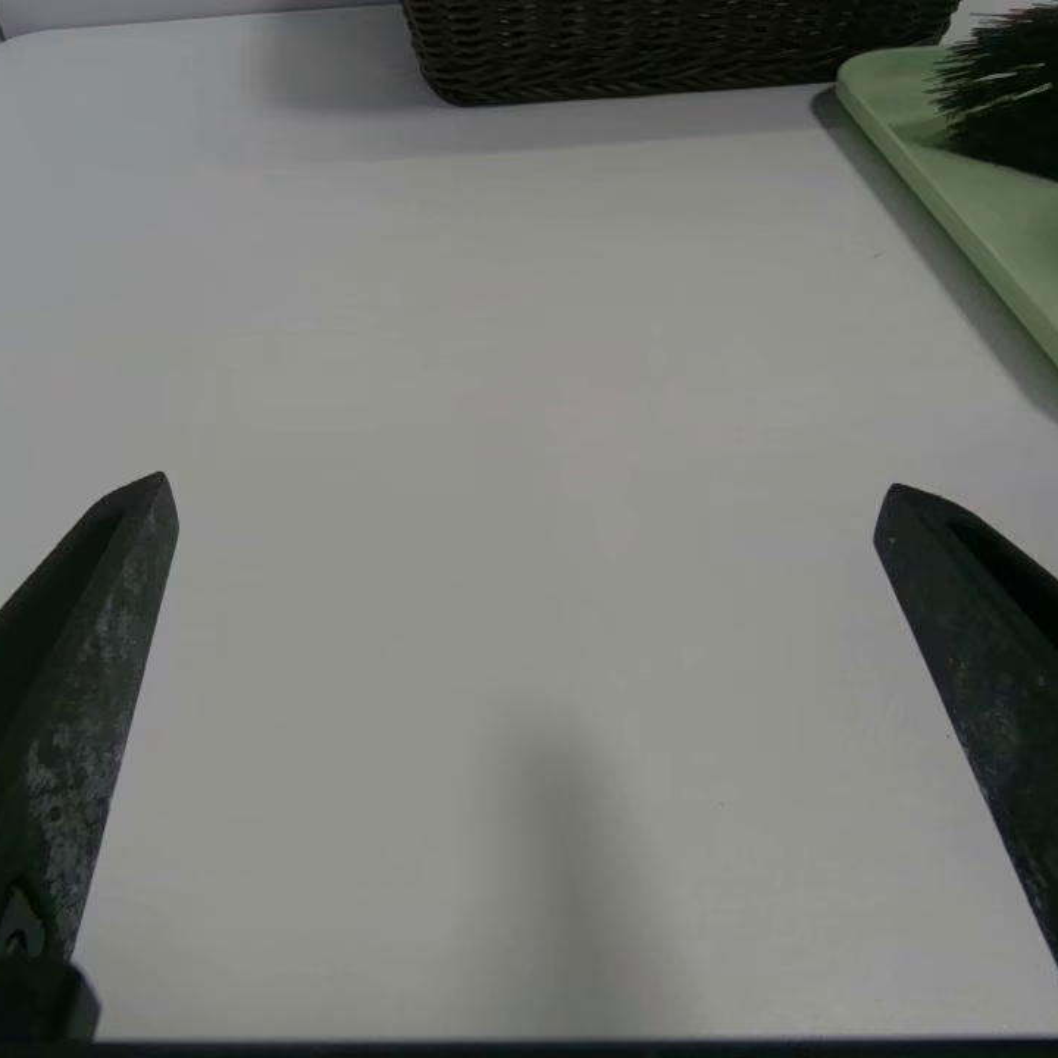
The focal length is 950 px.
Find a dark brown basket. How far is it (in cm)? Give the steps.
Position in the image: (506, 49)
Edges: (416, 52), (857, 52)
Size in the image = 857 − 416 = 441 px
Actual size ≈ 19.7 cm
Depth = focal length × actual size / size in the image = 950 × 19.7 / 441 = 42.4 cm
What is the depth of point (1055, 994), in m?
0.157
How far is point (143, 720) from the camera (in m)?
0.207
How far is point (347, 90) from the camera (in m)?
0.455
